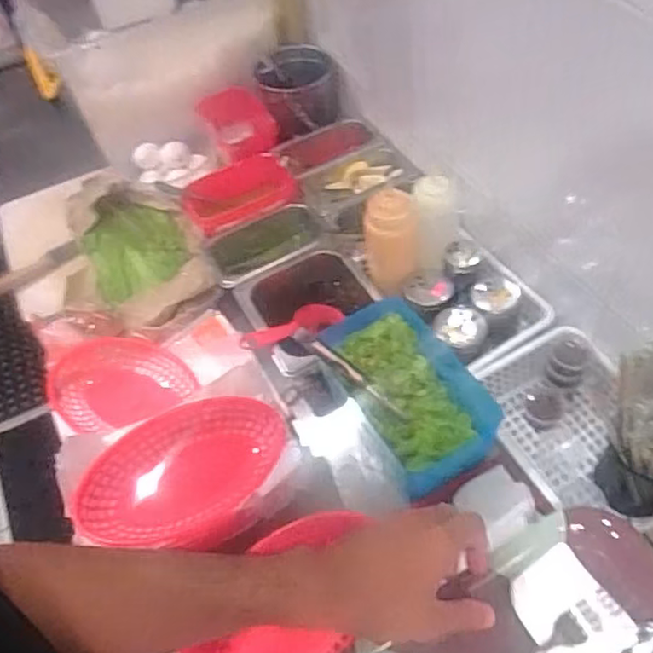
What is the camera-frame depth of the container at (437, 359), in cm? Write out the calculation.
Edges: (371, 304), (465, 472)
True size across the line of sight ≈ 22.2 cm
Size in the image = √((465 - 371)² + (472 - 304)²) = 193 px
Focal length ≈ 640 px
Depth = focal length × true size / size in the image = 640 × 22.2 / 193 = 73.6 cm
